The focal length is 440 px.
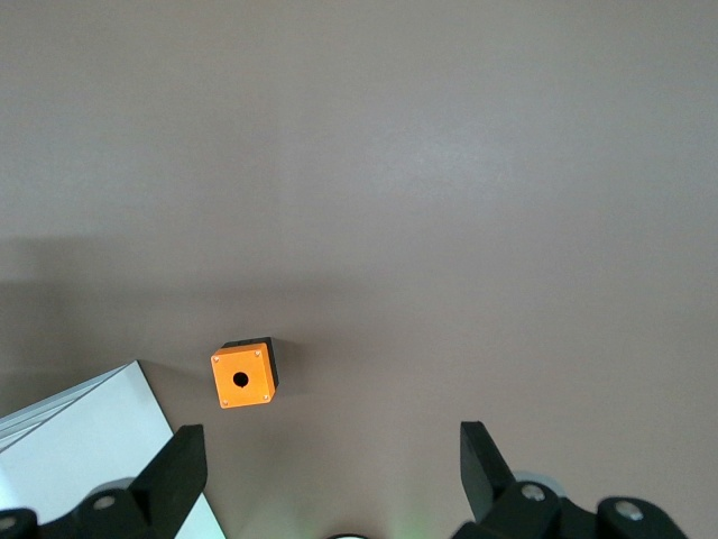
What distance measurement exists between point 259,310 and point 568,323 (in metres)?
0.46

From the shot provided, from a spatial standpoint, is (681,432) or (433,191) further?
(681,432)

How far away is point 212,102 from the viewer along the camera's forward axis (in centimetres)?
60.7

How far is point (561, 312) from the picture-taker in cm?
64.4

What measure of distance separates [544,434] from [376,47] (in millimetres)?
625

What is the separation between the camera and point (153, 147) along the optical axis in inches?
24.31

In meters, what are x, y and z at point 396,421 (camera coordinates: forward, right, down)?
(0.674, 0.054, 0.234)

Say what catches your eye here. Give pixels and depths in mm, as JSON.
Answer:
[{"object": "orange cube", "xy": [244, 375], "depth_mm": 609}]

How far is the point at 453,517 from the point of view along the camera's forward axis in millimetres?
698

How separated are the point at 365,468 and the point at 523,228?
444 millimetres

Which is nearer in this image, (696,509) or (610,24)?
(610,24)

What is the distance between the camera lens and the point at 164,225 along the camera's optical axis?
63.4cm

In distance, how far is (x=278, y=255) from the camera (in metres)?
0.64

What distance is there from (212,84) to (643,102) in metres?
0.60

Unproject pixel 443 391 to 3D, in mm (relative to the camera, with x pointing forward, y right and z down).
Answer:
(665, 126, 184)

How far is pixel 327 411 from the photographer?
2.208 feet

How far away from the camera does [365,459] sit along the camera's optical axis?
68.5cm
